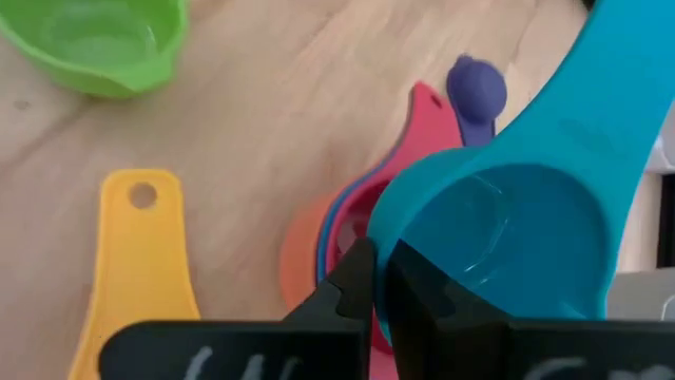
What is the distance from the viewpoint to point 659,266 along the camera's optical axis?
38.6 centimetres

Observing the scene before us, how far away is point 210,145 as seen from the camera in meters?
0.16

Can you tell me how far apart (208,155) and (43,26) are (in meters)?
0.07

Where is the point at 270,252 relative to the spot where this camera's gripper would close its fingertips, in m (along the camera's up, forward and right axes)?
(-0.011, 0.059, -0.044)

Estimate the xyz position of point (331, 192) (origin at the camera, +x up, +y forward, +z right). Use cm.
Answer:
(-0.1, 19.2, -0.4)

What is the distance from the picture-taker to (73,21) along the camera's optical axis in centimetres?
13.7

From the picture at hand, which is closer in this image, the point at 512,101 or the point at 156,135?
the point at 156,135

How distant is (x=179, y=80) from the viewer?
0.16 metres

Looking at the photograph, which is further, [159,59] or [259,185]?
[259,185]

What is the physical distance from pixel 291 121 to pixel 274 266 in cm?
7.8

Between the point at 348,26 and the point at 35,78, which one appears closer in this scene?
the point at 35,78

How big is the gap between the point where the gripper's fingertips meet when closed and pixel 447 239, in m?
0.03

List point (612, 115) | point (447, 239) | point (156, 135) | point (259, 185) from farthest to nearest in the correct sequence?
point (259, 185)
point (156, 135)
point (447, 239)
point (612, 115)

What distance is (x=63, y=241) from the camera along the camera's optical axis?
0.13m

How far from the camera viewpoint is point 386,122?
0.730 feet

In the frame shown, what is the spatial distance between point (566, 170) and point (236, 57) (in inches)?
6.23

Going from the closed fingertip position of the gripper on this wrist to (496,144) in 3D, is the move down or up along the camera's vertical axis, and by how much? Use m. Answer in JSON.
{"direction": "up", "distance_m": 0.030}

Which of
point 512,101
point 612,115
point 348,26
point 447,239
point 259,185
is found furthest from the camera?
point 512,101

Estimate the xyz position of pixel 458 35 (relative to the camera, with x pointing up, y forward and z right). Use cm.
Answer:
(12.9, 28.1, 9.8)

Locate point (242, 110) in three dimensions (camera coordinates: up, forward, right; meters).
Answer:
(0.041, 0.174, -0.050)

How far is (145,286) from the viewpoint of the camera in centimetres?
13.5

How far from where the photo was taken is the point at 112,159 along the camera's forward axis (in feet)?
0.46

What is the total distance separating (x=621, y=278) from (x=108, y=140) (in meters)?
0.38

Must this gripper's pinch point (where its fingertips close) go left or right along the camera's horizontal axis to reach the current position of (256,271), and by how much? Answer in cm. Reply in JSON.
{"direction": "left", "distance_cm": 5.0}

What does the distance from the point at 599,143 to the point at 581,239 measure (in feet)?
0.10

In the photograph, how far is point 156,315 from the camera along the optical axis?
13.6cm

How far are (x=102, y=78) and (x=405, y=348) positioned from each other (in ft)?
0.42
